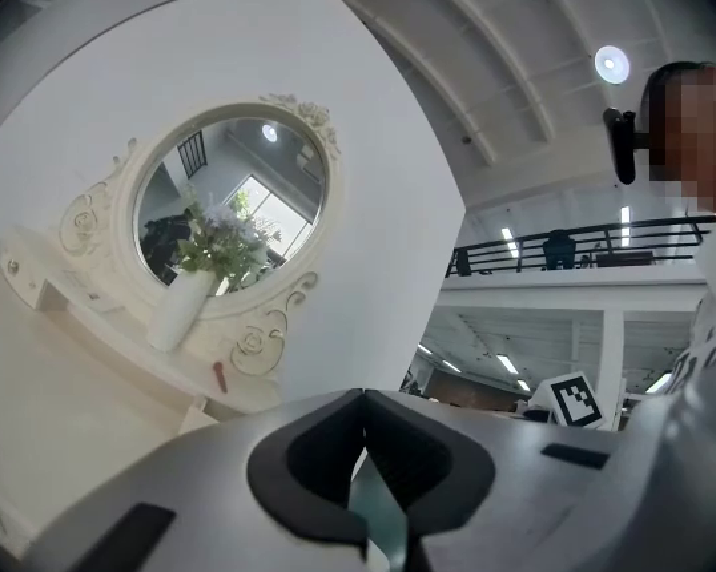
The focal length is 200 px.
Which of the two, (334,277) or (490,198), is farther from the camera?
(490,198)

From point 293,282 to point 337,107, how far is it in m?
0.655

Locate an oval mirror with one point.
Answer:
(232, 212)

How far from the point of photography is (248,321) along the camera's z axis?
430 millimetres

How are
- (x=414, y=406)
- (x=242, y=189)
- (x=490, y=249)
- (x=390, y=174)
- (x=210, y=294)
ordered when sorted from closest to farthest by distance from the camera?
(x=414, y=406)
(x=210, y=294)
(x=242, y=189)
(x=390, y=174)
(x=490, y=249)

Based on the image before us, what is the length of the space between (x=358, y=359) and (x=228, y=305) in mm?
413

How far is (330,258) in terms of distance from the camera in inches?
22.72

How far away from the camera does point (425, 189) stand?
82.9 centimetres

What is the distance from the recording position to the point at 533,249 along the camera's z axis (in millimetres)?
2530

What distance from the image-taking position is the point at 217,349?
0.391 m

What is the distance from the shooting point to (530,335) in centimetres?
272.9

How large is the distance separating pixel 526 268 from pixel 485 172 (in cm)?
289.1

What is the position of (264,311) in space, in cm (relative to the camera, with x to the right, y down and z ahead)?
(-22.1, 6.0, 44.7)

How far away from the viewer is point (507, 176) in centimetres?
345.7

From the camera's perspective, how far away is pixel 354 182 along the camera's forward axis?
0.624m

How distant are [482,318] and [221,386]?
143.60 inches

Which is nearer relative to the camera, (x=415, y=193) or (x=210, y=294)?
(x=210, y=294)

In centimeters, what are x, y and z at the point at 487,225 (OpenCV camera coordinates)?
(332.8, -159.0, 453.7)
